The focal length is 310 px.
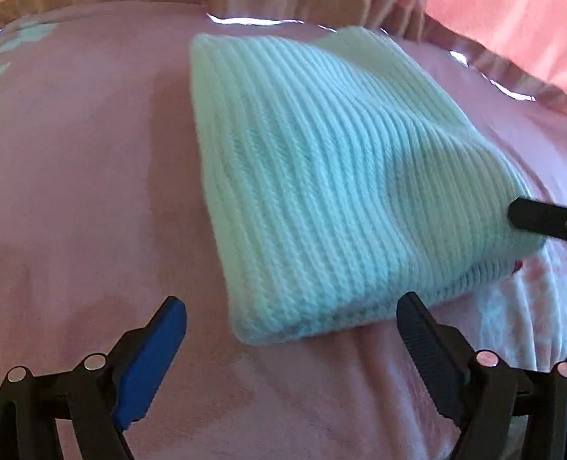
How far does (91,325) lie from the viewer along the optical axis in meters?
0.140

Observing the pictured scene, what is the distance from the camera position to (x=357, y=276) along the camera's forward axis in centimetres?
14.3

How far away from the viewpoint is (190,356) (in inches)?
6.04

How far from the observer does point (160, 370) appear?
0.276 feet

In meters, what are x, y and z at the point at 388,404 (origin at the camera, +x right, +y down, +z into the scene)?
(0.063, 0.108, 0.160)

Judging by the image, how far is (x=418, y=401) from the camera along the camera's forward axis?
16.3 cm

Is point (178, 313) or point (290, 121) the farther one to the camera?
point (290, 121)

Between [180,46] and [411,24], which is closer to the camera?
[180,46]

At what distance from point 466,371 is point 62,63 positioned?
0.424 meters

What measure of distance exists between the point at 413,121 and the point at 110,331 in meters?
0.216

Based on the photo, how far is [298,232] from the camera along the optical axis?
145 millimetres

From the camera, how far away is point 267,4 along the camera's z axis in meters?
0.400

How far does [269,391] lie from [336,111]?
0.159 metres

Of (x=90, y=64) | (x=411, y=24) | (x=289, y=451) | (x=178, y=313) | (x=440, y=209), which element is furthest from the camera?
(x=411, y=24)

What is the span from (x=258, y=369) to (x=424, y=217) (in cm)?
12.6

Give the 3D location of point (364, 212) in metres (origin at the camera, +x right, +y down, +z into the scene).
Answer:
(0.042, -0.009, 0.158)

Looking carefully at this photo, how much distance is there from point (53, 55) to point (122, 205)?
0.933 ft

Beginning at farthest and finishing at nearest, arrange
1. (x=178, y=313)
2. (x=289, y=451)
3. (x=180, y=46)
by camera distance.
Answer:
(x=180, y=46) → (x=289, y=451) → (x=178, y=313)

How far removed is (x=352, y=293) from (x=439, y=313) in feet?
0.327

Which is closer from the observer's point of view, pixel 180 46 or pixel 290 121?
pixel 290 121

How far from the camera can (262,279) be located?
0.443ft

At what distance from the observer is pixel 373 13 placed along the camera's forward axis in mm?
446

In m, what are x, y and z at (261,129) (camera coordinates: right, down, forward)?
(-0.011, -0.052, 0.156)
